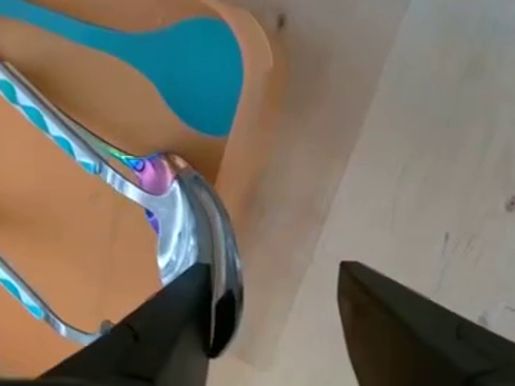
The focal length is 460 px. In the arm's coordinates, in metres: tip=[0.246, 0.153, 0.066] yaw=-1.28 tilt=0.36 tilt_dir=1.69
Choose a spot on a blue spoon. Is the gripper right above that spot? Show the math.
Blue spoon: pixel (153, 56)
Where the gripper would land: (324, 193)
Offset right in the image ≈ -0.067 m
Offset up in the image ≈ 0.050 m
Image right, in the arm's axes = (cos(yaw), sin(yaw)) = (cos(-1.28), sin(-1.28)) = (0.287, -0.958)
Image up, in the arm's axes = (-sin(yaw), cos(yaw)) = (0.958, 0.287)
Move = offset right × image right + offset up × image up = -0.067 × (0.287, -0.958) + 0.050 × (0.958, 0.287) = (0.029, 0.079) m
Target = tip + move = (0.246, 0.153) + (0.029, 0.079) = (0.275, 0.232) m
Length of the move = √(0.029² + 0.079²) = 0.084 m
Lined up (within 0.02 m)? 0.084 ≥ 0.02, so no
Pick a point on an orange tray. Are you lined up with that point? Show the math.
Orange tray: pixel (53, 206)
Where the gripper would land: (324, 193)
Offset right in the image ≈ -0.130 m
Offset up in the image ≈ -0.020 m
Image right, in the arm's axes = (cos(yaw), sin(yaw)) = (cos(-1.28), sin(-1.28)) = (0.287, -0.958)
Image up, in the arm's axes = (-sin(yaw), cos(yaw)) = (0.958, 0.287)
Move = offset right × image right + offset up × image up = -0.130 × (0.287, -0.958) + (-0.020) × (0.958, 0.287) = (-0.056, 0.119) m
Target = tip + move = (0.246, 0.153) + (-0.056, 0.119) = (0.190, 0.272) m
Length of the move = √((-0.056)² + 0.119²) = 0.132 m
Lined up (within 0.02 m)? 0.132 ≥ 0.02, so no
